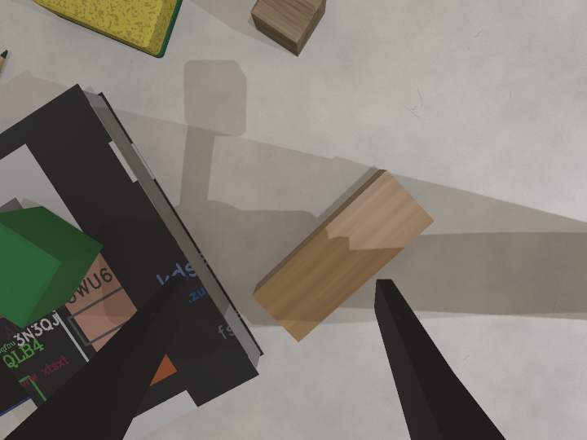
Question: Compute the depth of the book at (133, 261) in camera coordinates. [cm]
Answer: I'd say 22.4 cm.

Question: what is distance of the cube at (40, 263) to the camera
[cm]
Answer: Around 18.3 cm.

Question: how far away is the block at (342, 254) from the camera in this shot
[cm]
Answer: Its depth is about 22.2 cm.

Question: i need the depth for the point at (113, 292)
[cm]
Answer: Roughly 22.7 cm.

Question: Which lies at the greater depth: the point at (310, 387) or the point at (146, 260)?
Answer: The point at (310, 387) is deeper.

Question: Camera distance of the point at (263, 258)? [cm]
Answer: It's about 24.8 cm away.

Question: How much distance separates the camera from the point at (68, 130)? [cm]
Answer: The camera is 21.4 cm from the point at (68, 130).

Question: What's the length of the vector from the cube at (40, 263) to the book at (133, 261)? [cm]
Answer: About 4.9 cm.

